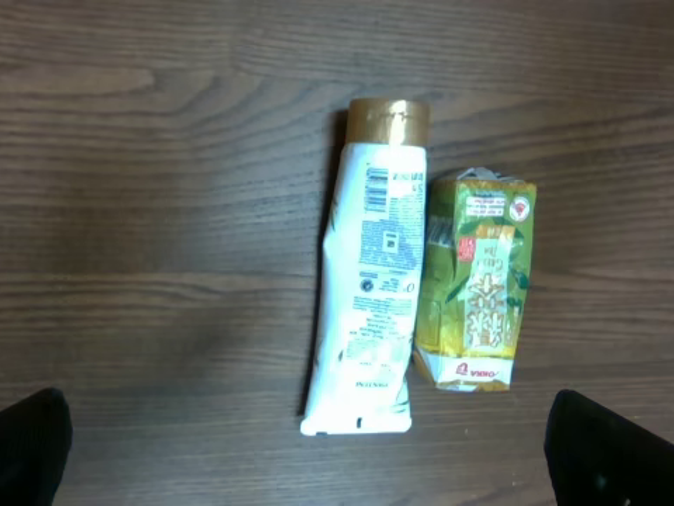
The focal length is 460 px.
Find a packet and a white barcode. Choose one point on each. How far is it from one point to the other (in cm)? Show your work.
Packet: pixel (475, 283), depth ≈ 25.9 cm
White barcode: pixel (378, 174), depth ≈ 25.7 cm
Gap in the image plane ≈ 8.3 cm
Depth gap = 25.9 - 25.7 = 0.2 cm
Total distance = √(gap in the image plane² + depth gap²) = √(8.3² + 0.2²) = 8.3 cm
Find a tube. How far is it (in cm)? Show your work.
Pixel: (357, 405)
Opposite edges: (355, 431), (379, 99)
Size in pixels = √((379 - 355)² + (431 - 99)²) = 333 px
Real size ≈ 20.4 cm
Distance from the camera = focal length × real size / size in pixels = 460 × 20.4 / 333 = 28.2 cm
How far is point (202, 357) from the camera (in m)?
0.290
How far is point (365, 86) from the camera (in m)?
0.292
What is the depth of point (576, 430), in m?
0.081
